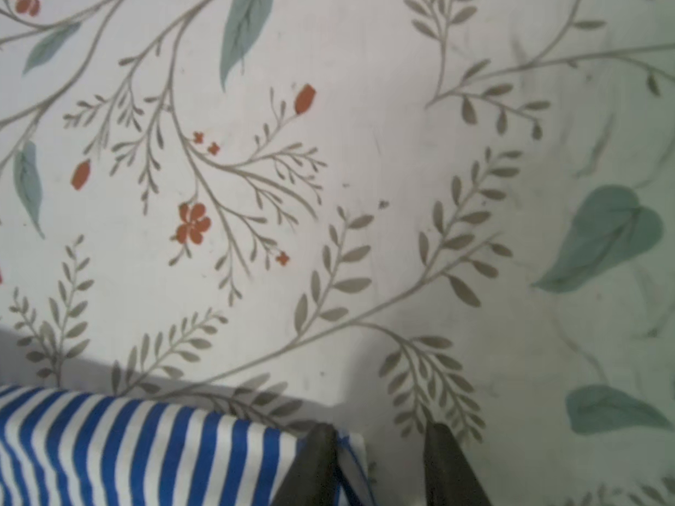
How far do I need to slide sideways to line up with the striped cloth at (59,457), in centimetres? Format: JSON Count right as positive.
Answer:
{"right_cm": -10.1}
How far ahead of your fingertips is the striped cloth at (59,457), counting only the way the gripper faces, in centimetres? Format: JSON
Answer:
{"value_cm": 1.0}
